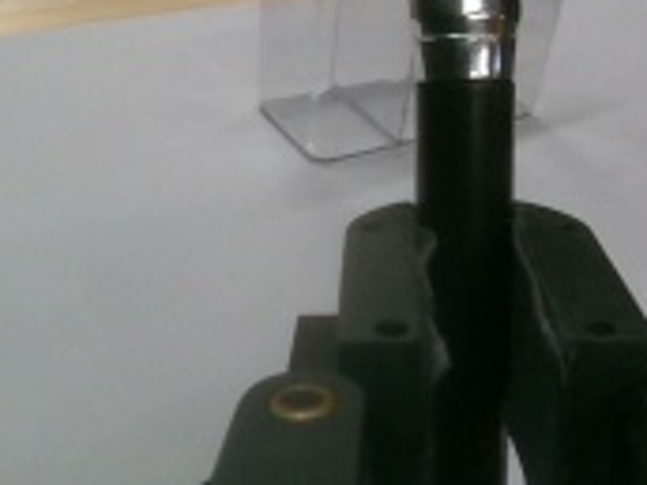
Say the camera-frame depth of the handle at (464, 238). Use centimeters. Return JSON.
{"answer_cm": 8.5}
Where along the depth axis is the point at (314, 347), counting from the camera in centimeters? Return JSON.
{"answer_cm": 8.2}
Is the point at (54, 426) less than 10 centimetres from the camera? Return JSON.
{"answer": false}
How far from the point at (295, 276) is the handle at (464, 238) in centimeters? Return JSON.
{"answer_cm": 20.3}
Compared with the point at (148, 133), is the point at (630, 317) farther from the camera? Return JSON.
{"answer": false}
